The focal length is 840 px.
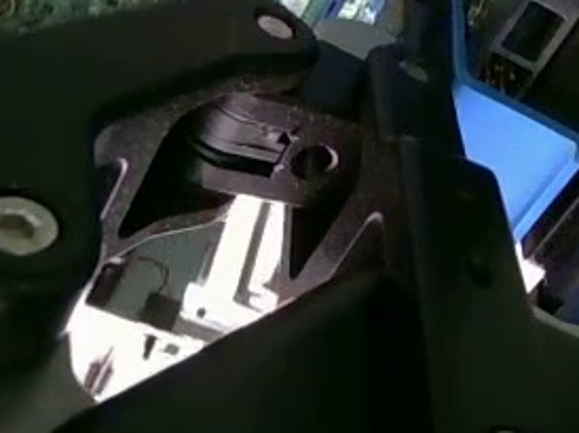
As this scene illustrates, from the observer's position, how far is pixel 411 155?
0.10 meters

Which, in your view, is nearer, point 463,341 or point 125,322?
point 463,341

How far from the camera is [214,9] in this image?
4.18 inches

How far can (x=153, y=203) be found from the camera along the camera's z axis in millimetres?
108

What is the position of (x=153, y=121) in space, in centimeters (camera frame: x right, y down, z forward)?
(-1.4, -1.0, 9.3)

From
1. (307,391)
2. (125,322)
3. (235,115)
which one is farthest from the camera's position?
(125,322)

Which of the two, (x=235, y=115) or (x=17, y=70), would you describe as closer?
(x=17, y=70)

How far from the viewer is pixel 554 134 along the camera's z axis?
0.416 feet

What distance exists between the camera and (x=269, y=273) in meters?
0.47

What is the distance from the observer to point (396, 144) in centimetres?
9.7

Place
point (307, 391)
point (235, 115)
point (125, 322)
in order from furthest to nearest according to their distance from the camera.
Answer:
point (125, 322) → point (235, 115) → point (307, 391)

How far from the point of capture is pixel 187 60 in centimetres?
9.6

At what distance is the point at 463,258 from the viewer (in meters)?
0.08

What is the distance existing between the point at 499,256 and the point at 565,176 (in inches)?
2.02

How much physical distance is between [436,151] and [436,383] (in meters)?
0.03

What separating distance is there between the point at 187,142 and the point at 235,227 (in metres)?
0.38

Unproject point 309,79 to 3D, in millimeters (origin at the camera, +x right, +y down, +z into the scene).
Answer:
(3, -19, 114)

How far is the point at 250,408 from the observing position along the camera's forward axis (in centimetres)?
7.1

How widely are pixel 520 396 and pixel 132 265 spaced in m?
0.35

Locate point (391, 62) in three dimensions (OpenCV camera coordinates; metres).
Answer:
(0.015, -0.022, 0.118)

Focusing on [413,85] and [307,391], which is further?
[413,85]

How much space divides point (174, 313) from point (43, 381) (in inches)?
13.21

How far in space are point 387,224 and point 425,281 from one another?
1.4 cm
